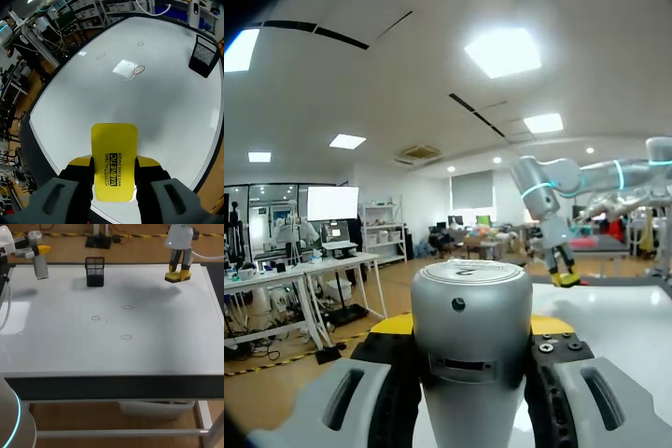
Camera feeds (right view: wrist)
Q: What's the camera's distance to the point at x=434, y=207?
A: Approx. 610 cm.
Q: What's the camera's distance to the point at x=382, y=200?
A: Approx. 500 cm.
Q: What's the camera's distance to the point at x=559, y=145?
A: Approx. 343 cm.
